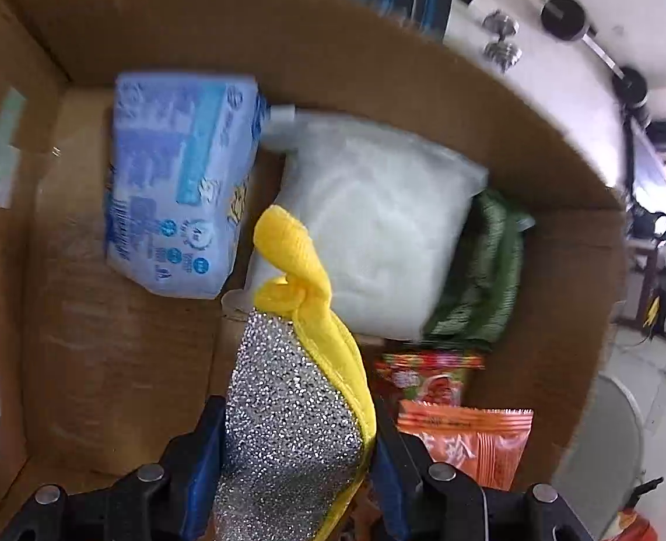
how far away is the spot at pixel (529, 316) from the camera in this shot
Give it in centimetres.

23.3 cm

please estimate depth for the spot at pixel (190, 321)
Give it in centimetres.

17.8 cm

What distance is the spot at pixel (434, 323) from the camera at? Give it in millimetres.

215 mm

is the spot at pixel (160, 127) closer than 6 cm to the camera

no

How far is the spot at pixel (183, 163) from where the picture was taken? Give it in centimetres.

13.5 cm

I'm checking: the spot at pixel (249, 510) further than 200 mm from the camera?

no

